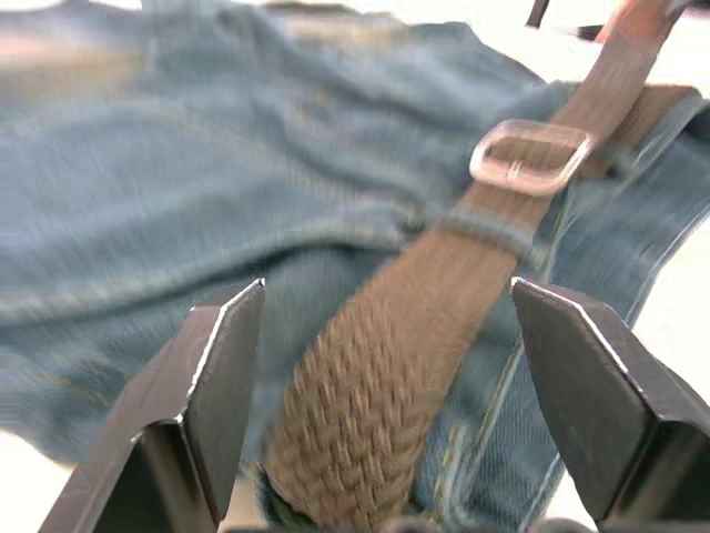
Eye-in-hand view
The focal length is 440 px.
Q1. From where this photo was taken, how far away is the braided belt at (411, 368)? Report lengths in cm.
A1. Roughly 10.5cm

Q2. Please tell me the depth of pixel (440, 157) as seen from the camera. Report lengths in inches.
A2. Roughly 8.7in

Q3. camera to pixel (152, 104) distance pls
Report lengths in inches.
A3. Roughly 9.2in

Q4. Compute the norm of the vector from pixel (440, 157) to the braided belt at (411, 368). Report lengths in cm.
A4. Roughly 14.3cm

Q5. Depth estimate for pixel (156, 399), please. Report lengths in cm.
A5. Roughly 6.3cm

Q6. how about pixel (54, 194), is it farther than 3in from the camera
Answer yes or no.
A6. Yes

